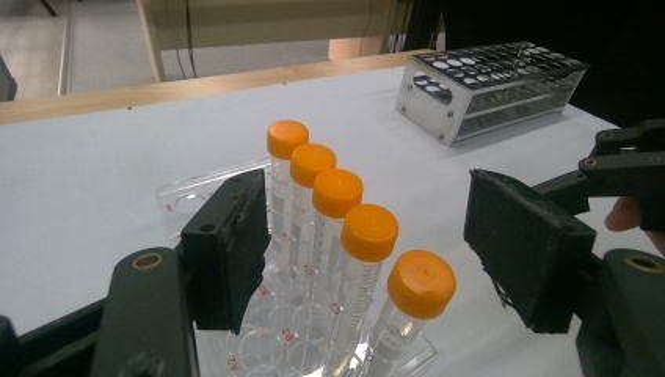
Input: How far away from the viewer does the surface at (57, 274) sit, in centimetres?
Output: 22.9 centimetres
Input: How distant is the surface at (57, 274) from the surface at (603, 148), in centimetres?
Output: 34.1 centimetres
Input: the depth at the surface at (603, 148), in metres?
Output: 0.176 metres
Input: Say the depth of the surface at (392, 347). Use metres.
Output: 0.134 metres
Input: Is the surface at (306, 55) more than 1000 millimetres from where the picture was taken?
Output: Yes
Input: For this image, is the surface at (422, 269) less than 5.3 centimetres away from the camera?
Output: No
